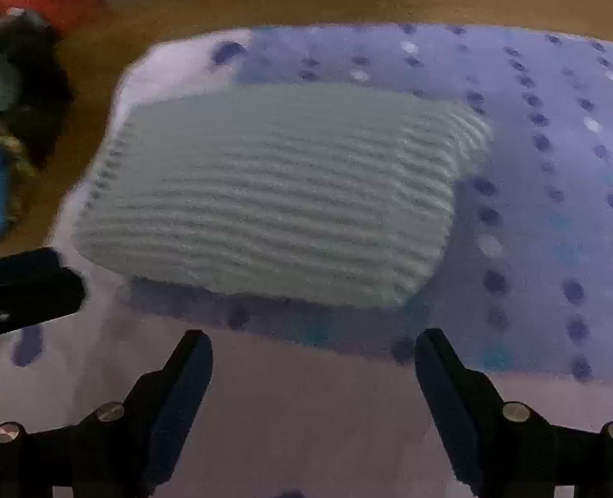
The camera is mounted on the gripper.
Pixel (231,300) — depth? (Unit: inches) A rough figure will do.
7 in

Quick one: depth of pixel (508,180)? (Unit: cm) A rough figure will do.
17 cm

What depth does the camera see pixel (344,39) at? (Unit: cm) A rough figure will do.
26 cm

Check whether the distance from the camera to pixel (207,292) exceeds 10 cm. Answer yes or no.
yes

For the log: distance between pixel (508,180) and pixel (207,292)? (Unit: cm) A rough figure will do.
15 cm

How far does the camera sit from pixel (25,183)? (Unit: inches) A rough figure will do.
14 in

